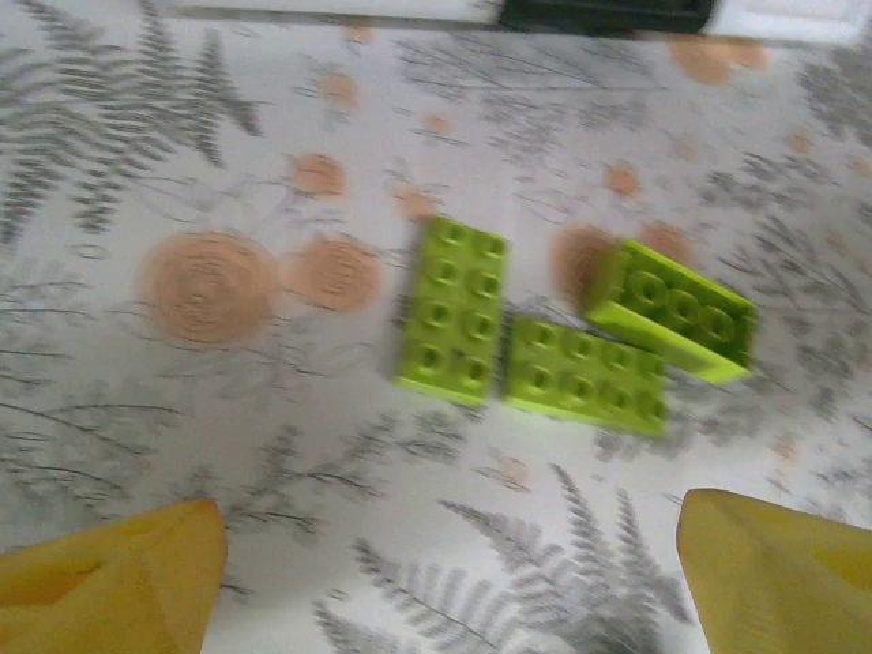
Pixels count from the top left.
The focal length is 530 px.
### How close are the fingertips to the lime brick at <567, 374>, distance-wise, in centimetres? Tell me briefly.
I estimate 10.5 cm.

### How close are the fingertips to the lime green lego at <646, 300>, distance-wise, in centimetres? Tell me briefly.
I estimate 13.5 cm.

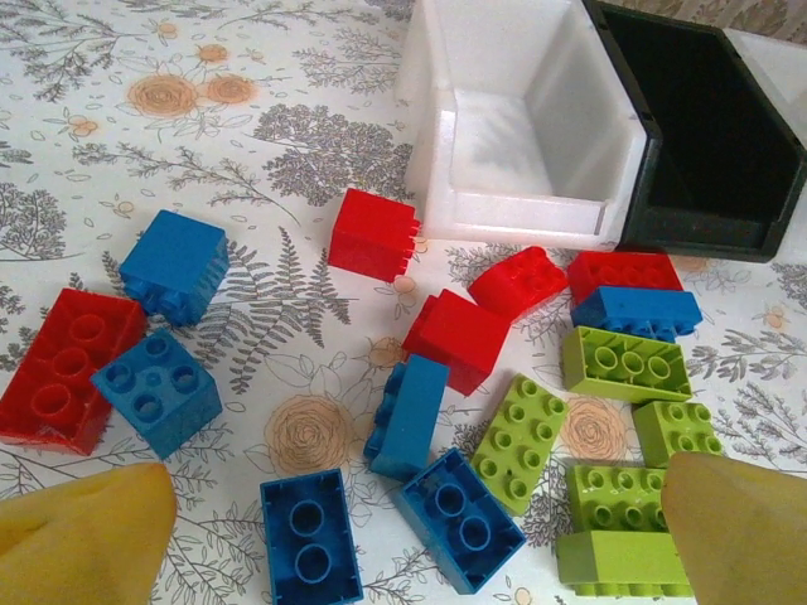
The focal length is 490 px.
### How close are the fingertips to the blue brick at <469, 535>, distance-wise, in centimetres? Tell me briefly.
I estimate 13.0 cm.

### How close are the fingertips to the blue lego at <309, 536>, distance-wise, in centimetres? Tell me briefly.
I estimate 11.3 cm.

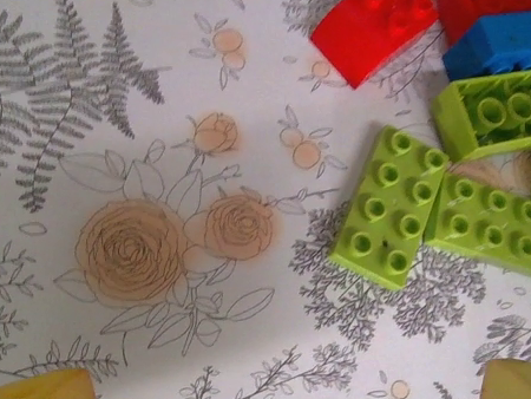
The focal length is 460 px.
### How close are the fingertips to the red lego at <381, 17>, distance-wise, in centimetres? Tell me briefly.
I estimate 16.6 cm.

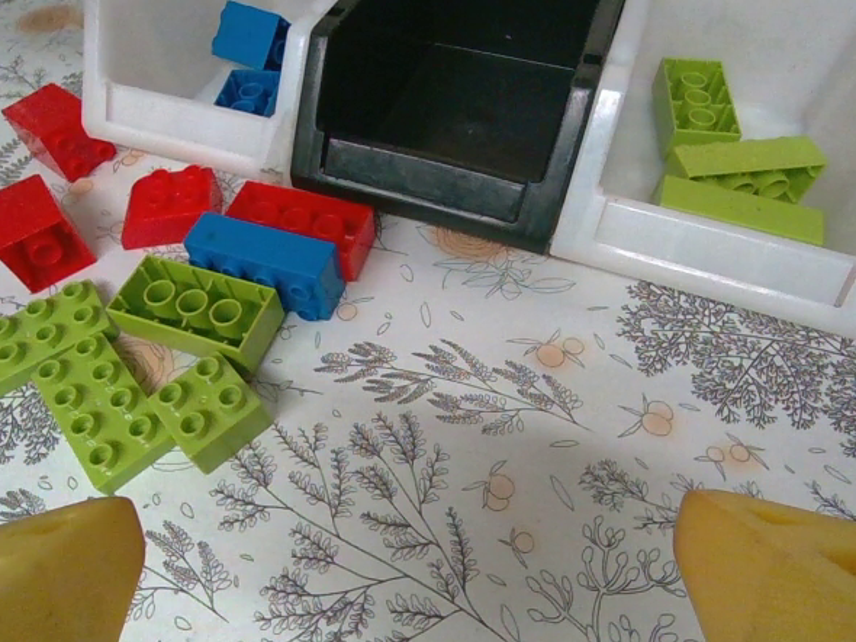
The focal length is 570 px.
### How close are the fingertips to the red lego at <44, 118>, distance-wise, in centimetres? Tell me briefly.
I estimate 30.4 cm.

